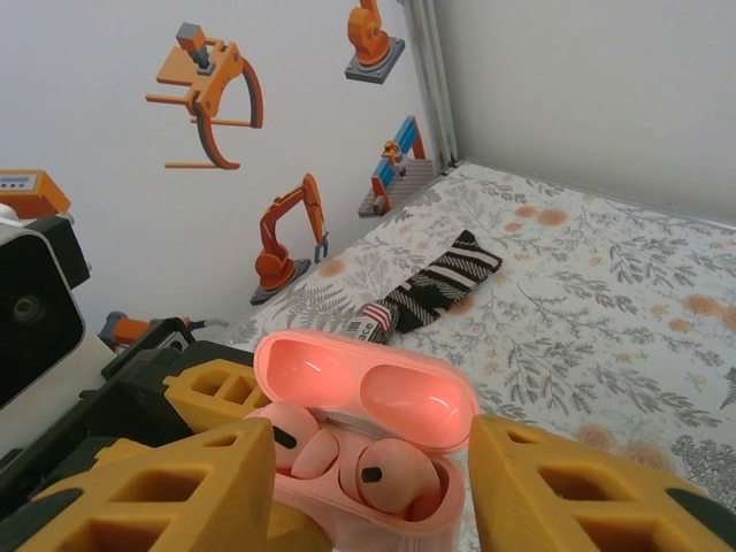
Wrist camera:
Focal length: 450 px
### Report the 3D vector pointing from the gripper's fingertips to the seated earbud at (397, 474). Axes: x forward, y right, z up. Units: mm.
[2, 5, -8]

